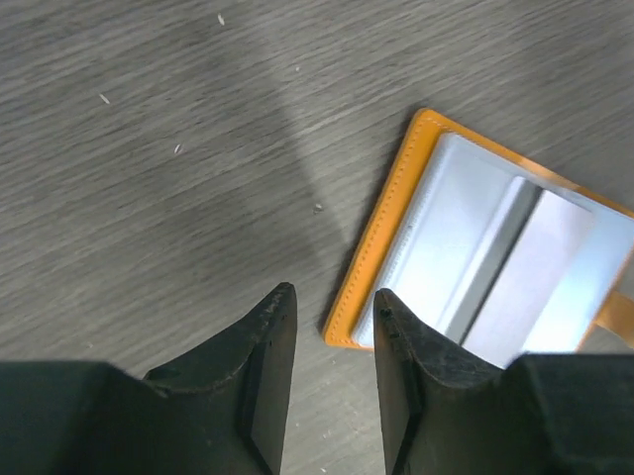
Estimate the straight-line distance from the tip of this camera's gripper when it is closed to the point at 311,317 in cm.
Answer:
3.5

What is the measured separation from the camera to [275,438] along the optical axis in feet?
0.326

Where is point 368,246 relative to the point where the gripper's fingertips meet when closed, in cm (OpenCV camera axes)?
(1.5, -1.5, 2.1)

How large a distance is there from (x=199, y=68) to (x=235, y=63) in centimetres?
1.1

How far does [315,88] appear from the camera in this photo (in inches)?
5.87

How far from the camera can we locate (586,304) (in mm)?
216

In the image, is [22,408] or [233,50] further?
[233,50]

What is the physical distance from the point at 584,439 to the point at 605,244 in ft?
0.708

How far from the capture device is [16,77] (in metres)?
0.124

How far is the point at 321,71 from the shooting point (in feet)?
0.485

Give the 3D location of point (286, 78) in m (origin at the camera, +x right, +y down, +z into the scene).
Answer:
(-0.010, -0.054, 0.145)

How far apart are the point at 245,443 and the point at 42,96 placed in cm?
11.6

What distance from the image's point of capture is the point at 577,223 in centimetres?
19.2

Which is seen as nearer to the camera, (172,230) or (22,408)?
(22,408)

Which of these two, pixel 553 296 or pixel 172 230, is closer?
pixel 172 230

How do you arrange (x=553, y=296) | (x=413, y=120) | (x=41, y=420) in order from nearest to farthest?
(x=41, y=420) < (x=413, y=120) < (x=553, y=296)

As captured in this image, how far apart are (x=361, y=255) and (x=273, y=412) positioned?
0.280 ft

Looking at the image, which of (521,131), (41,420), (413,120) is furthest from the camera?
(521,131)

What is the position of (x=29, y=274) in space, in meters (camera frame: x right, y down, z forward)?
(-0.093, 0.012, 0.142)

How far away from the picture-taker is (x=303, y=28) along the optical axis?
5.57 inches

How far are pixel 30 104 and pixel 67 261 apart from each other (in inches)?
1.95

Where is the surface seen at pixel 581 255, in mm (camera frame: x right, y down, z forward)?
(130, 9, 202)

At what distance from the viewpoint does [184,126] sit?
0.141m

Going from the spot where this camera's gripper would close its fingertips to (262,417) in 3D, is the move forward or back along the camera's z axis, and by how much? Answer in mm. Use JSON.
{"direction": "back", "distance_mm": 68}

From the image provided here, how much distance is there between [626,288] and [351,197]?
0.620 feet

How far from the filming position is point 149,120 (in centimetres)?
13.7

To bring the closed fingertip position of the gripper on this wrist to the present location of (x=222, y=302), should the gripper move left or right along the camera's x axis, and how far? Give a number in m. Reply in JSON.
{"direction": "left", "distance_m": 0.042}
